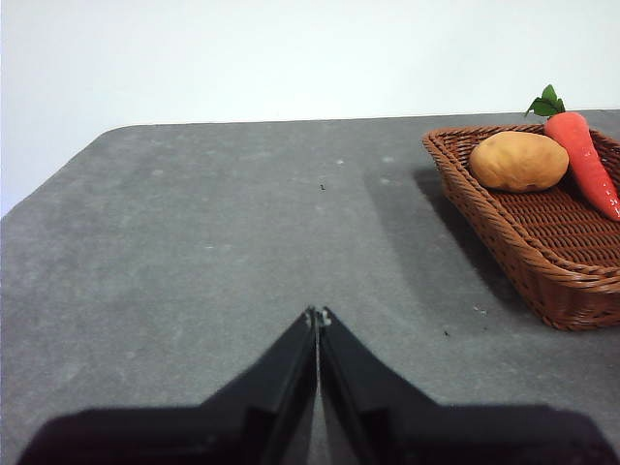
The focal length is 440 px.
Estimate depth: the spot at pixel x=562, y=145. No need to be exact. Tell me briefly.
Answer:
The spot at pixel x=562, y=145 lies at roughly 47 centimeters from the camera.
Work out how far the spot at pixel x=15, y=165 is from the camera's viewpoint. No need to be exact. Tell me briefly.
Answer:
From where the picture was taken, the spot at pixel x=15, y=165 is about 75 centimeters away.
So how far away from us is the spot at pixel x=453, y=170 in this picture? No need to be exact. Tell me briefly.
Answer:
The spot at pixel x=453, y=170 has a depth from the camera of 41 centimeters.
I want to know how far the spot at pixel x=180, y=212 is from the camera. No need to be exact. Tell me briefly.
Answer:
The spot at pixel x=180, y=212 is at a depth of 47 centimeters.
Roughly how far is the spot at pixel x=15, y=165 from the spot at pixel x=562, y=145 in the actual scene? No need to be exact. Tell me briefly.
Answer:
Straight-line distance, the spot at pixel x=15, y=165 to the spot at pixel x=562, y=145: 82 centimeters.
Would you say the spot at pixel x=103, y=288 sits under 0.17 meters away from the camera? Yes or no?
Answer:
no
